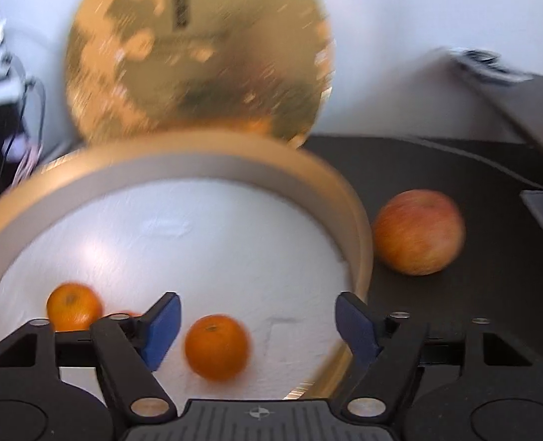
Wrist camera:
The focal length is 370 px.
(1) How far does the point at x=234, y=298 lie from the point of view of this shot, in inches?
Solution: approximately 11.7 inches
(2) what depth is the point at x=200, y=350 at
(in inches)
Solution: approximately 8.7 inches
(3) How far is it from the point at x=453, y=41 over to the point at x=206, y=340, in inches?
Solution: approximately 20.3 inches
(4) Find the depth of the point at x=520, y=57. (in inches)
Solution: approximately 17.6 inches
